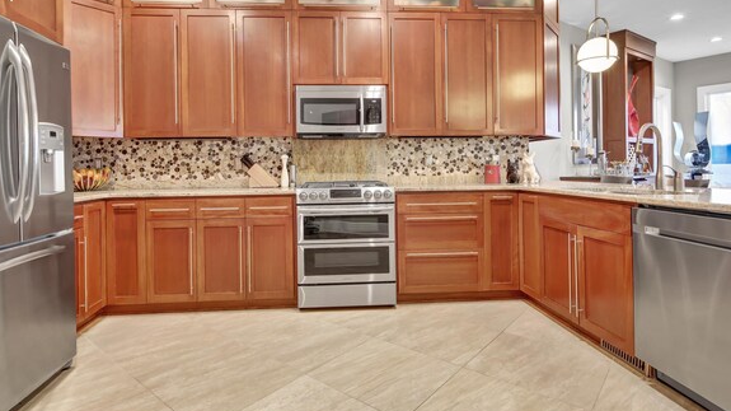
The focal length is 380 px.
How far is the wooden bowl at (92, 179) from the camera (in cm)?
309.6
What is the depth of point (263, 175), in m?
3.396
